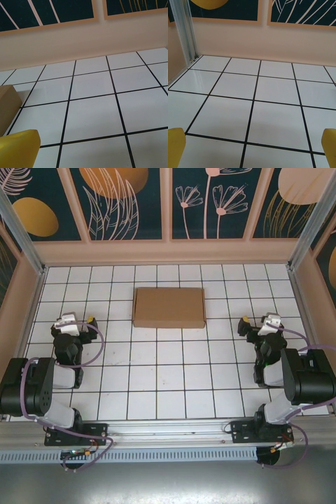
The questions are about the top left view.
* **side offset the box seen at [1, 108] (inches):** left by 7.3
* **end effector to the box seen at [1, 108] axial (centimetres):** 13.0
